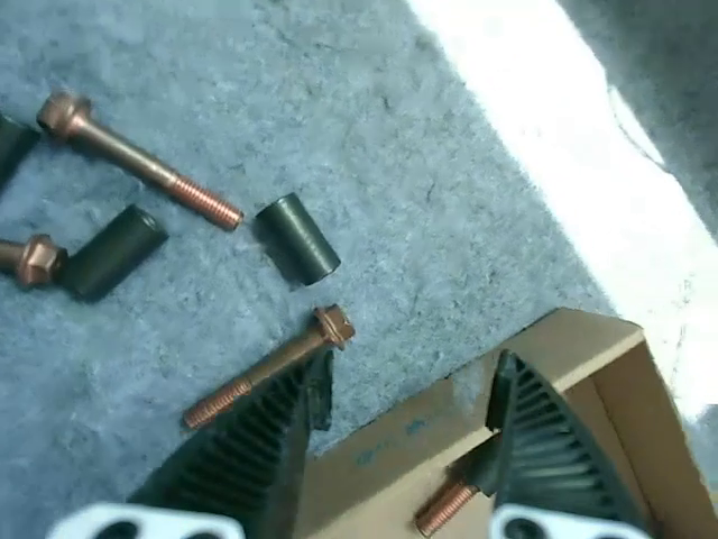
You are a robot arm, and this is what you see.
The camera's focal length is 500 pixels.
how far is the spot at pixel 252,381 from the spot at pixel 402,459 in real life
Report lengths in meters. Looks like 0.065 m.
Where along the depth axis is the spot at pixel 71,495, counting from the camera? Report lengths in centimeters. Roughly 19.1 cm from the viewpoint.
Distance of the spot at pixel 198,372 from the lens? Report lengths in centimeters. Approximately 20.0 cm.
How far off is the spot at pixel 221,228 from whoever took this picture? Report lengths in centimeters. 20.0 cm, roughly.
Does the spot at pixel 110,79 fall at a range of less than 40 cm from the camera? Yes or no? Yes
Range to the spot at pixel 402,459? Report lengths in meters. Looks like 0.181 m.
